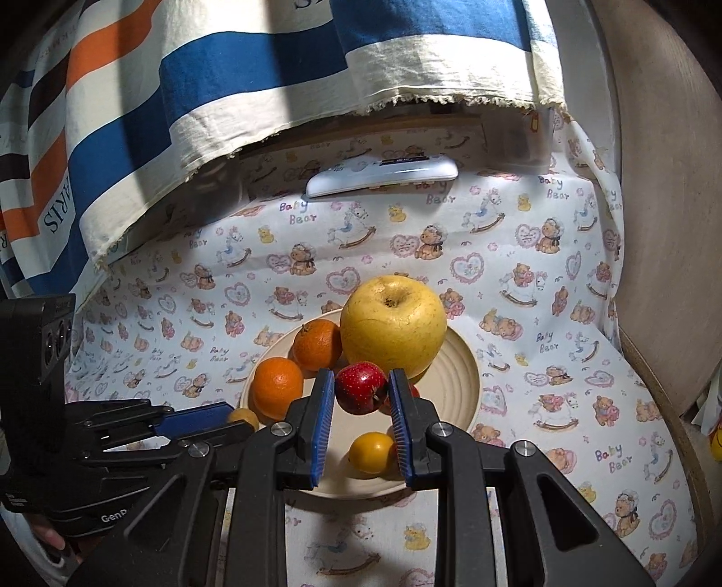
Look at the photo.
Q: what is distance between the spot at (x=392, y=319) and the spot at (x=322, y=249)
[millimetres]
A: roughly 119 millimetres
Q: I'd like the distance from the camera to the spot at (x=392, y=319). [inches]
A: roughly 7.6 inches
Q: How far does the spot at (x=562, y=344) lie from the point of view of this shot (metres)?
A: roughly 0.257 metres
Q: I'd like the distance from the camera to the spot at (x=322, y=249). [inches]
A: roughly 10.7 inches
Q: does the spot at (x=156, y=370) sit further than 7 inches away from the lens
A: yes
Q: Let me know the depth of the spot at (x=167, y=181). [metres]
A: roughly 0.208 metres
